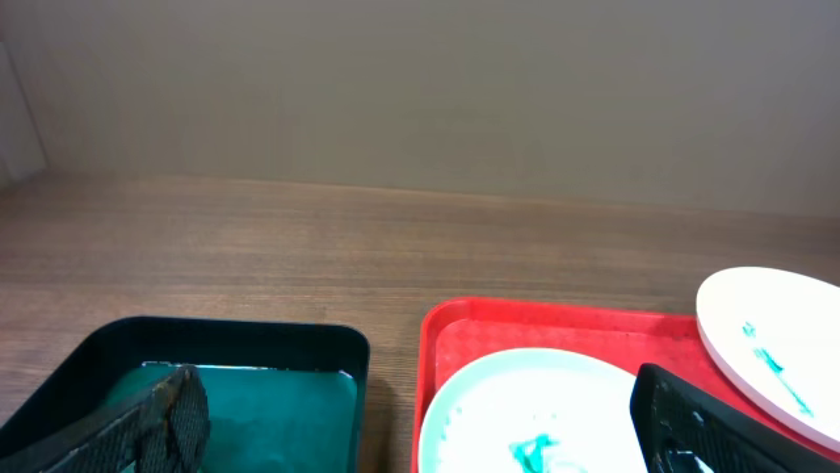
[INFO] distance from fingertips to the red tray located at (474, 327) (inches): 11.0
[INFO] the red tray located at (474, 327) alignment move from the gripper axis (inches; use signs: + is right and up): 1.8, -6.3
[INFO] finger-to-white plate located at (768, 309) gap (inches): 17.1
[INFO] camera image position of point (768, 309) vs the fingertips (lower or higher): higher
